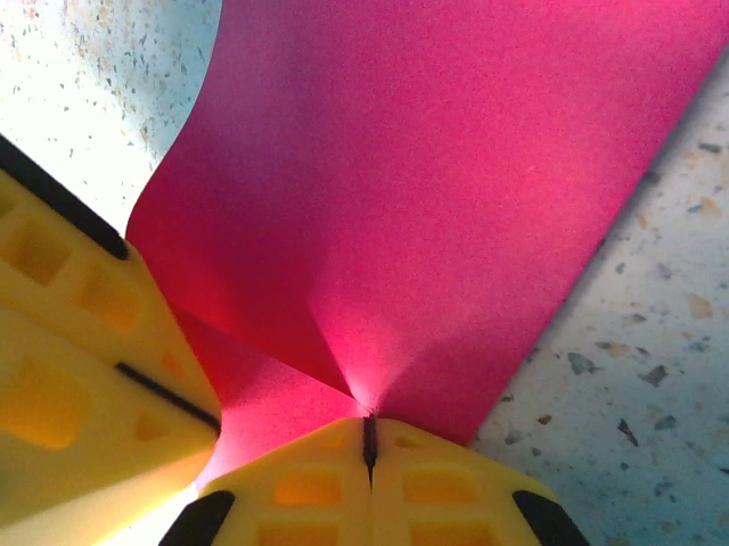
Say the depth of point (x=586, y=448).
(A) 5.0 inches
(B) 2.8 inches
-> (B)
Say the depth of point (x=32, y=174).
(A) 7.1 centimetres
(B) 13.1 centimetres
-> (A)
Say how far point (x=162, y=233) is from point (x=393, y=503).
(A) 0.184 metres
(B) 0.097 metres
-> (B)
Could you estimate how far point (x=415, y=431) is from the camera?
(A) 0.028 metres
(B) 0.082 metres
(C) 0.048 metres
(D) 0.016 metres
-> (B)
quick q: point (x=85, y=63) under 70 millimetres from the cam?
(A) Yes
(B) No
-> (B)
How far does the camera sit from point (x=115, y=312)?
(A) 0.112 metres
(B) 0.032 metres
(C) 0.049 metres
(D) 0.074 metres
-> (D)
